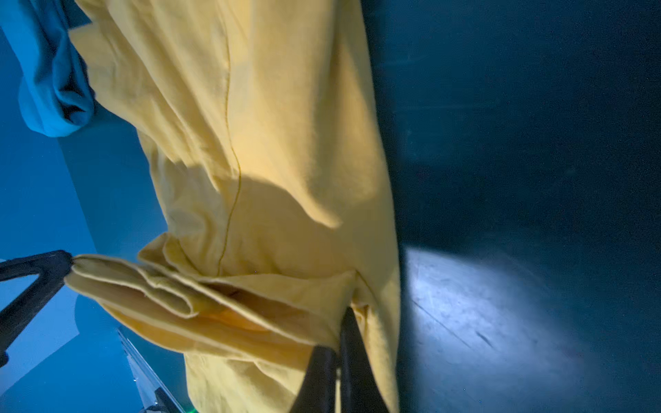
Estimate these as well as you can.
State the distance between the gripper fingertips and the yellow shirt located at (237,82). [millimeters] Just the number.
114
